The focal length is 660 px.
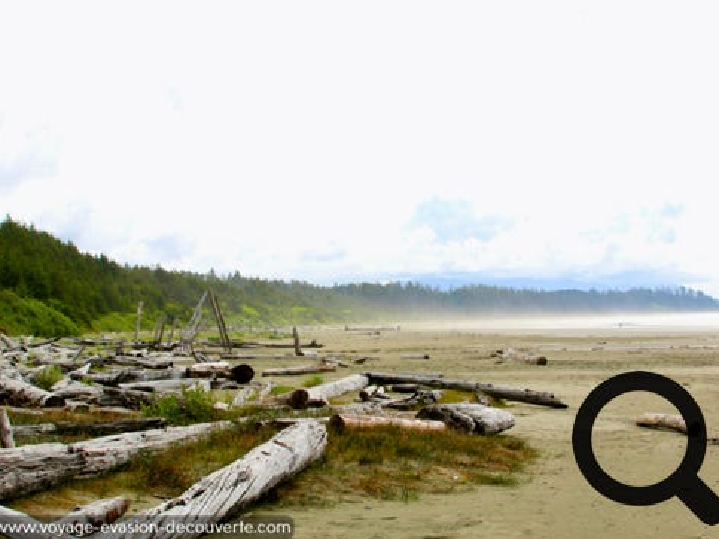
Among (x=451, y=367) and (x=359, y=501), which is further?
(x=451, y=367)

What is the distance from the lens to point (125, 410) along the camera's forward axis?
12304mm

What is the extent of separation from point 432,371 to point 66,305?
1449 inches

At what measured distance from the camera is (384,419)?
10.3 m

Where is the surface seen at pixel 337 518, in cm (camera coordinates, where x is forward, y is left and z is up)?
(634, 22, -239)

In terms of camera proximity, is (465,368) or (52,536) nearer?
(52,536)

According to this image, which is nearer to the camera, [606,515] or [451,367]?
[606,515]

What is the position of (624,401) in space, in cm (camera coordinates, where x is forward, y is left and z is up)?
(1560, -605, -302)

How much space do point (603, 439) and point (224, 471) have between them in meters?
7.19

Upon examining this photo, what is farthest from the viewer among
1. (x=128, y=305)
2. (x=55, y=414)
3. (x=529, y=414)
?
(x=128, y=305)

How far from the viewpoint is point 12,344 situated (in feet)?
82.1

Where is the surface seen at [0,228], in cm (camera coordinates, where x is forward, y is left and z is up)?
(5824, 3236, 368)

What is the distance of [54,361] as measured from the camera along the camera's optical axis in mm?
21454

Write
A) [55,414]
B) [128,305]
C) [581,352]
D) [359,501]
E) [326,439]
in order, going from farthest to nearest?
[128,305] → [581,352] → [55,414] → [326,439] → [359,501]

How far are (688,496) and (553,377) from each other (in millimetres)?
13733

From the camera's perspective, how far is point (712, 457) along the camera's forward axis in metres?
9.50

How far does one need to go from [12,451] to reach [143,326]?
6006 centimetres

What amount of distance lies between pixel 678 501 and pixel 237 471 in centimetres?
469

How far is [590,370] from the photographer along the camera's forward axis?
919 inches

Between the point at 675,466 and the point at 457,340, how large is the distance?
40671 mm

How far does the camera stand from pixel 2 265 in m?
43.6

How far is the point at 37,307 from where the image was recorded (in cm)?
4212

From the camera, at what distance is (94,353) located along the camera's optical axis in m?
28.1
